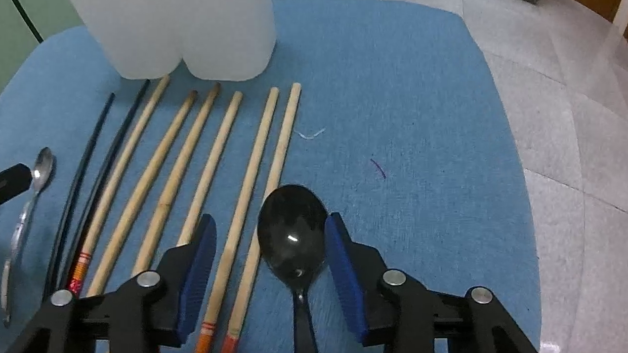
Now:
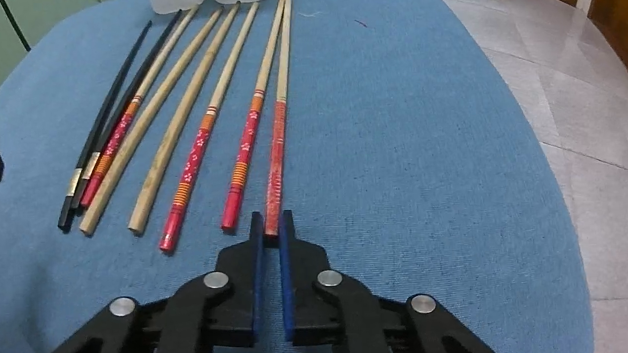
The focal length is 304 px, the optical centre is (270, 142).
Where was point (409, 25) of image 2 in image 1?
[450, 168]
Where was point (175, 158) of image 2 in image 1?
out of view
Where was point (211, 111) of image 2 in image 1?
hidden
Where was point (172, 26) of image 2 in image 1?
[135, 111]
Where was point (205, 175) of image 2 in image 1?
out of view
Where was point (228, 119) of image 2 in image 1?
hidden
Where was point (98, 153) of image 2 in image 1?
hidden
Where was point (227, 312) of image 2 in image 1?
on the gripper
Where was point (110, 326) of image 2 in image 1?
on the gripper
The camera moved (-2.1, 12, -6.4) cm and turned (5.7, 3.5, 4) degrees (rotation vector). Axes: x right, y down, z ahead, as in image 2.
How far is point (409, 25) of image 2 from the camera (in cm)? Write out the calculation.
Same point in image 1: (450, 168)
Lens distortion: too large to triangulate
Estimated depth ≈ 22.0 cm
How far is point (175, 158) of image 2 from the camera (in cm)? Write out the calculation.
Same point in image 1: out of view, so can't triangulate
Estimated depth ≈ 16.2 cm
